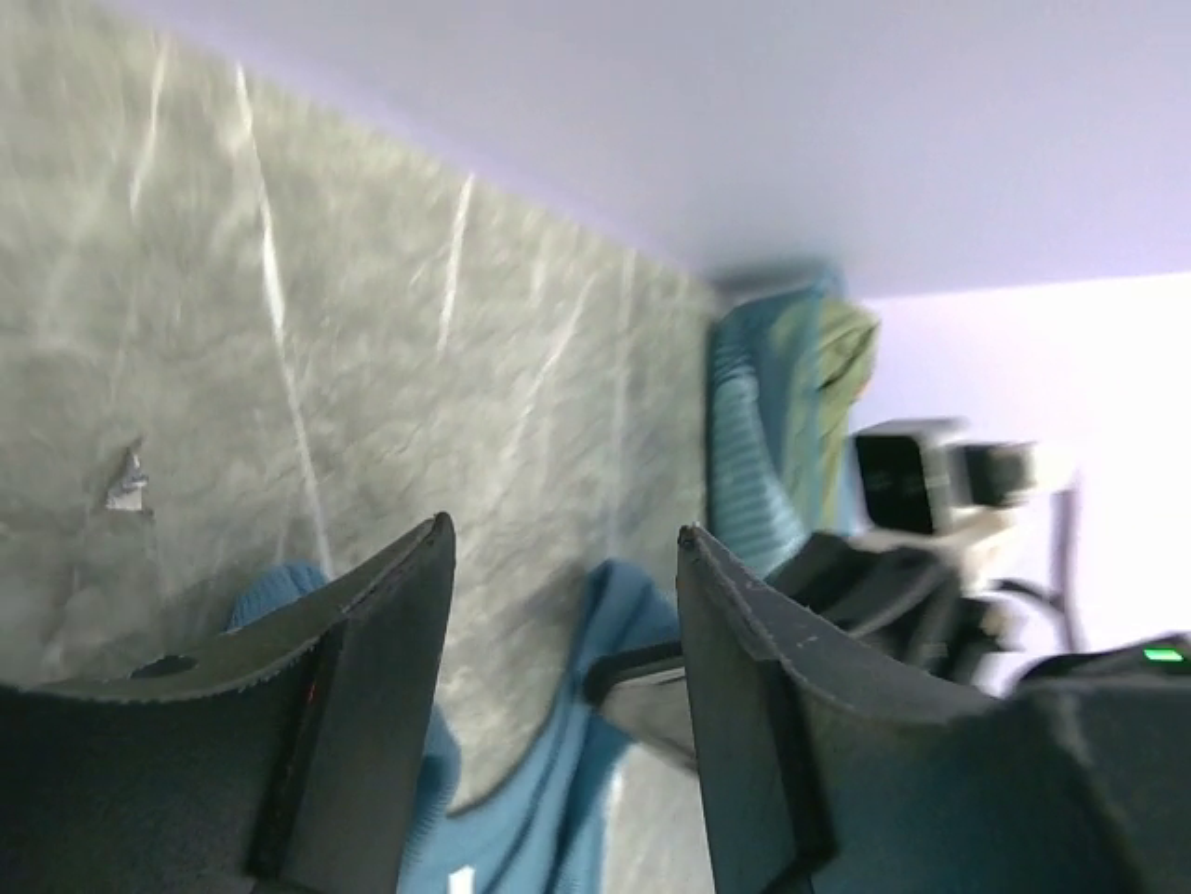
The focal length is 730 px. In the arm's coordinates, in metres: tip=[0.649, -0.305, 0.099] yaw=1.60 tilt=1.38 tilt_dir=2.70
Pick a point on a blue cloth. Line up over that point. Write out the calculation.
Blue cloth: pixel (531, 839)
Where the gripper would land: (296, 543)
Error right in the image: about 0.130 m
Error up in the image: about -0.105 m
Image right, in the arm's axes = (cos(yaw), sin(yaw)) = (cos(1.60), sin(1.60)) = (-0.029, 1.000)
Image up, in the arm's axes = (-sin(yaw), cos(yaw)) = (-1.000, -0.029)
Move = error right * image right + error up * image up = 0.130 * (-0.029, 1.000) + (-0.105) * (-1.000, -0.029) = (0.101, 0.133) m
Target = tip + move = (0.649, -0.305) + (0.101, 0.133) = (0.750, -0.172) m
Distance to move = sqrt(0.101^2 + 0.133^2) = 0.167 m
Lined up before moving (within 0.02 m)? 0.167 >= 0.02, so no
